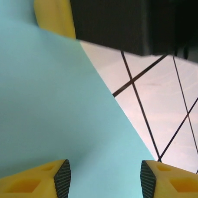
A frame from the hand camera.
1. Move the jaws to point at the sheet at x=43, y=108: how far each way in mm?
left: 39 mm / up: 22 mm
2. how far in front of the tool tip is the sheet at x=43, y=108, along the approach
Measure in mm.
27 mm
